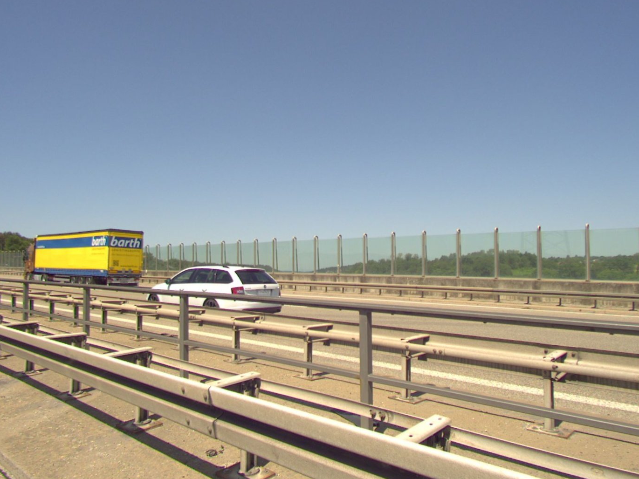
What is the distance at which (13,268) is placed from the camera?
70878 millimetres

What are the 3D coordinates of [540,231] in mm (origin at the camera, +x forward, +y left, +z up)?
(21911, -10343, 338)

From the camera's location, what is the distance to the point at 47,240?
38.1m

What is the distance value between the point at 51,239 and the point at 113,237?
10.7 meters

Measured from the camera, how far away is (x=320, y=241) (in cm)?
3100

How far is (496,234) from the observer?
2331cm

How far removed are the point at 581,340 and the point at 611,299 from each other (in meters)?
10.5

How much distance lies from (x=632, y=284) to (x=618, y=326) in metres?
7.59

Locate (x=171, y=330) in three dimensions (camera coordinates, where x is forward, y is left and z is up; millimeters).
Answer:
(10345, 3328, -1991)

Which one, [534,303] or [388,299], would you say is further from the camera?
[534,303]

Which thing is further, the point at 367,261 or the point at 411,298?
the point at 367,261

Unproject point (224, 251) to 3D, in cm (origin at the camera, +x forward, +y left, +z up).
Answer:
(3743, 765, -93)

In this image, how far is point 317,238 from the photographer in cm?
3083

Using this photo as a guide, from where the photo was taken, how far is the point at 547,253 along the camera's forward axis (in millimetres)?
21999

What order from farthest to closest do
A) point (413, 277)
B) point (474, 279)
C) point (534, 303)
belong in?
1. point (413, 277)
2. point (474, 279)
3. point (534, 303)

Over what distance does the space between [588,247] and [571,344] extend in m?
12.9

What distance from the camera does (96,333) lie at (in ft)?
28.8

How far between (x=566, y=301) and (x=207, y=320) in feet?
63.3

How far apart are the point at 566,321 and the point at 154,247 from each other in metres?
25.3

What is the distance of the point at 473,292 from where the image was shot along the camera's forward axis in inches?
890

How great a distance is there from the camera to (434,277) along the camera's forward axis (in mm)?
25308

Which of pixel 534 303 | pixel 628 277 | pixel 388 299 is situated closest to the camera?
pixel 388 299

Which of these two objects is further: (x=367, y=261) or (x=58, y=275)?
(x=58, y=275)
